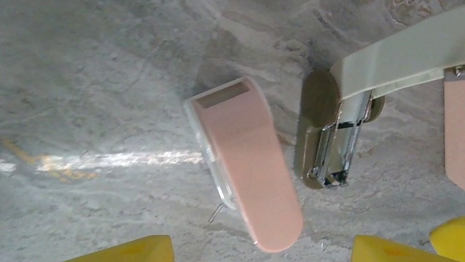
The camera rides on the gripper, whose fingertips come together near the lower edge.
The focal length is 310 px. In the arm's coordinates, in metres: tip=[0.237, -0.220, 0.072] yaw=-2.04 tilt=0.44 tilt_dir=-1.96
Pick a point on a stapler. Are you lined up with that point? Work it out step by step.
Stapler: at (455, 41)
Going straight down, the gripper lands at: (235, 210)
Gap right in the picture ~ 0.053 m
Gap up in the picture ~ 0.059 m
Picture right, in the arm's axes = (cos(yaw), sin(yaw)) = (cos(-2.04), sin(-2.04)) = (-0.452, -0.892)
Picture up, in the arm's axes = (-sin(yaw), cos(yaw)) = (0.892, -0.452)
Move = gap right * picture right + gap up * picture up = 0.053 * (-0.452, -0.892) + 0.059 * (0.892, -0.452) = (0.029, -0.074) m
Goal = tip + move = (0.237, -0.220) + (0.029, -0.074) = (0.266, -0.294) m
Length of the move = sqrt(0.029**2 + (-0.074)**2) = 0.079 m
Lined up (within 0.02 m)? 0.079 >= 0.02, so no
